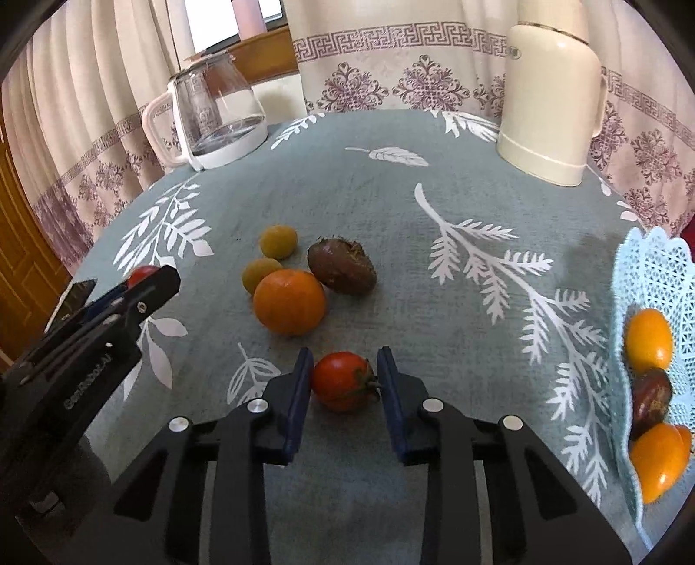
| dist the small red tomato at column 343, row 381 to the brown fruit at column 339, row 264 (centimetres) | 6.7 |
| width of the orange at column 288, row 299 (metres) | 0.040 |
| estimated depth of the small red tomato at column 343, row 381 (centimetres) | 10.1 |
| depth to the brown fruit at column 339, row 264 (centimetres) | 14.6 |
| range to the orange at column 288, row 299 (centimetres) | 13.5 |
